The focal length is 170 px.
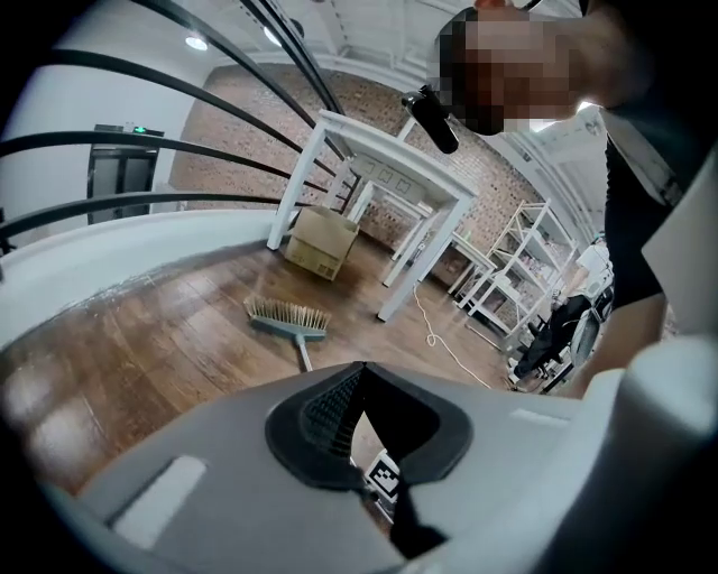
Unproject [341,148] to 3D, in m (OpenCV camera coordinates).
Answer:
(-0.108, -0.672, 0.682)

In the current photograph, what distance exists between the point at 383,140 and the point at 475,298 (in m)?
2.034

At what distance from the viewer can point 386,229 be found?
2.014 meters

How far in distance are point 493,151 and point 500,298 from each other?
6.325ft

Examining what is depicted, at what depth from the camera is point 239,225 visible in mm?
608

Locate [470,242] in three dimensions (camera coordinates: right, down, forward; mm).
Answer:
(1334, -552, 1877)

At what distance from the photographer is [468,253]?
1.574 meters

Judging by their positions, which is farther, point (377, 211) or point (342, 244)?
point (377, 211)

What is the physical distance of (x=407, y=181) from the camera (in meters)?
0.728

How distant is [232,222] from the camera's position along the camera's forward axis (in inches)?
22.58

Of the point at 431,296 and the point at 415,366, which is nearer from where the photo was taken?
the point at 415,366

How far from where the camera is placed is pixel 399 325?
0.816m

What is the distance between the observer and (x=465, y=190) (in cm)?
51.4

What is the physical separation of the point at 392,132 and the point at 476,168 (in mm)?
1091

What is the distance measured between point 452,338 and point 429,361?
43.1 centimetres

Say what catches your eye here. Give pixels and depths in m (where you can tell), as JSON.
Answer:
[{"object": "white table", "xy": [393, 168]}, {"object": "cardboard box", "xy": [319, 242], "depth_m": 0.707}]

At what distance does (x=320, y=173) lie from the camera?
1893 mm

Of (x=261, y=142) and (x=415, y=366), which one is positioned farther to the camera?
(x=261, y=142)
